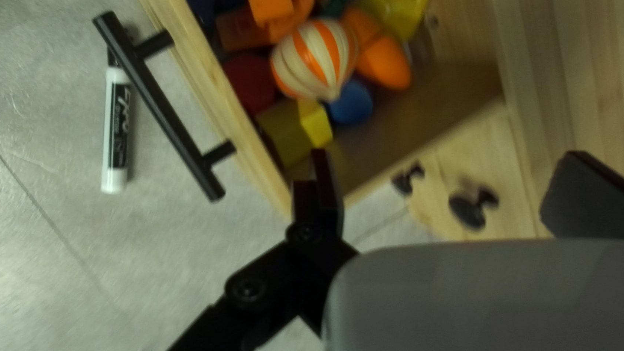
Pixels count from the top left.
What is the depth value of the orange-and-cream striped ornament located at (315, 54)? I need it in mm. 227 millimetres.
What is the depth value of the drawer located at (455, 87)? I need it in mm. 264 millimetres.
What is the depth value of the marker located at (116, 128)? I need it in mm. 287 millimetres.
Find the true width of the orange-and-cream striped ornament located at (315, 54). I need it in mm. 51 millimetres.
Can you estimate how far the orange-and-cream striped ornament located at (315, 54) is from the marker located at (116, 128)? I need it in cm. 15.6 centimetres.
